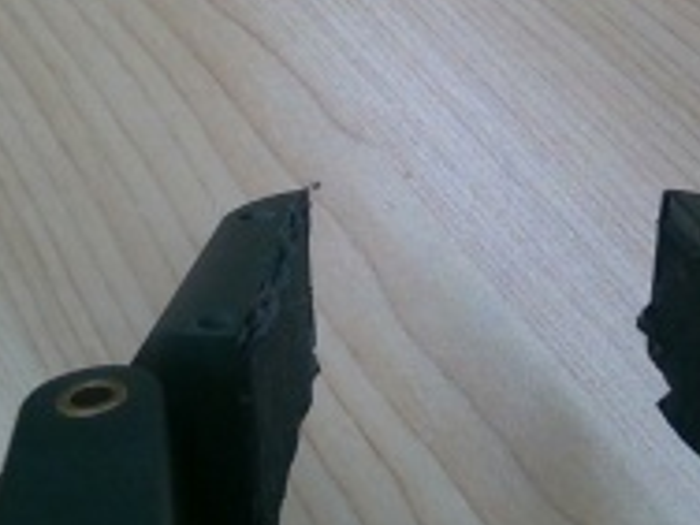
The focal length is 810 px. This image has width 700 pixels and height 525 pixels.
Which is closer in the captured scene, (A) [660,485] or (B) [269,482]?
(B) [269,482]

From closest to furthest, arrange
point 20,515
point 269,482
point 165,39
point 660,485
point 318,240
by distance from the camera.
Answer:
point 20,515 < point 269,482 < point 660,485 < point 318,240 < point 165,39

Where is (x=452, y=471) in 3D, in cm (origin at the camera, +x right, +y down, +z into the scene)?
(2.0, 3.9, 15.4)

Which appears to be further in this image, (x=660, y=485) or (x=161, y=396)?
(x=660, y=485)

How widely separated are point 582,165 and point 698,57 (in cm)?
3.7

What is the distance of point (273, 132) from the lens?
0.604ft

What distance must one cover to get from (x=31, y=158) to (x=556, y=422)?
132 millimetres

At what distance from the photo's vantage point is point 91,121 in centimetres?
19.4

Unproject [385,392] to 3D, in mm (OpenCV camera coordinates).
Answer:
(7, 25, 161)

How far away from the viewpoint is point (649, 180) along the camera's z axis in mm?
164

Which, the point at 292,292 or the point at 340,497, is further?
the point at 340,497

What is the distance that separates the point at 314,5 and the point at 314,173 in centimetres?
4.5

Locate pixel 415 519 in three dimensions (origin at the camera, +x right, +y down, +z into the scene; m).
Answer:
(0.013, 0.047, 0.152)

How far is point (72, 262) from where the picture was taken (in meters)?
0.182

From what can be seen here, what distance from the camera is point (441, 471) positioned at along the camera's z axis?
15.4cm

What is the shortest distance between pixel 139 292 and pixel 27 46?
0.074 m

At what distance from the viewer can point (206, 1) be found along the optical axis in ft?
0.654

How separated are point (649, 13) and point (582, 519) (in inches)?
4.38

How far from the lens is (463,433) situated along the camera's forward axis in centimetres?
15.6

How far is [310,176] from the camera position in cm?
17.9

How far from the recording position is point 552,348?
15.7 centimetres

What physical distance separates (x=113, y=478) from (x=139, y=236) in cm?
12.6

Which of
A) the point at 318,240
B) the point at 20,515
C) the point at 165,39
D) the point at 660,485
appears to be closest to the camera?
the point at 20,515
